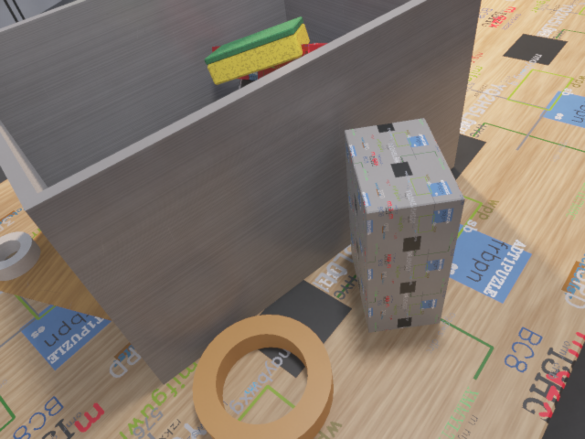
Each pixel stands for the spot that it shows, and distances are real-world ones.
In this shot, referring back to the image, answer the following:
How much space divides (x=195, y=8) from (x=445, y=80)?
1.017 ft

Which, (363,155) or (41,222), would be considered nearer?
(41,222)

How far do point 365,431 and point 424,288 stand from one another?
0.395ft

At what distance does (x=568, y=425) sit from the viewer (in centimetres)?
94.2

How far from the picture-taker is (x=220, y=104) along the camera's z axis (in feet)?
0.942

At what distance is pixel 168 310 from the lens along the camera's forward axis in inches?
13.80

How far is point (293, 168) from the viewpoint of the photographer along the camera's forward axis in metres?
0.358

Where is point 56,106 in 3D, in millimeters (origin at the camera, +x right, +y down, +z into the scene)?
(-262, -125, 498)

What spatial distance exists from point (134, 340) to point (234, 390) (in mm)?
98

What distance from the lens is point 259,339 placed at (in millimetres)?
398

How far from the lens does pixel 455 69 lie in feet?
1.421

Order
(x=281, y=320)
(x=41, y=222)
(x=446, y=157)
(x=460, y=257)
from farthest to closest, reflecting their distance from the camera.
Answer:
(x=446, y=157)
(x=460, y=257)
(x=281, y=320)
(x=41, y=222)

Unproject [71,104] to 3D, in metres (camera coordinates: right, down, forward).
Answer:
(-0.250, -0.130, 0.508)

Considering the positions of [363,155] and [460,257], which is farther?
[460,257]

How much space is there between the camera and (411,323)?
0.399 meters

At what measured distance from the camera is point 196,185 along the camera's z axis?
0.996 ft

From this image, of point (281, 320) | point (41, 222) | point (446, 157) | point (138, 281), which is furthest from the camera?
point (446, 157)

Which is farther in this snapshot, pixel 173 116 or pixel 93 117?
pixel 173 116

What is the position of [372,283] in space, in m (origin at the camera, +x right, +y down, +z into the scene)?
(0.063, 0.050, 0.351)

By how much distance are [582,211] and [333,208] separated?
269mm

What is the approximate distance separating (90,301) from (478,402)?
1.252ft

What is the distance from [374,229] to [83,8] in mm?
388

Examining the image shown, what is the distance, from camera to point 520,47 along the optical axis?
2.334ft
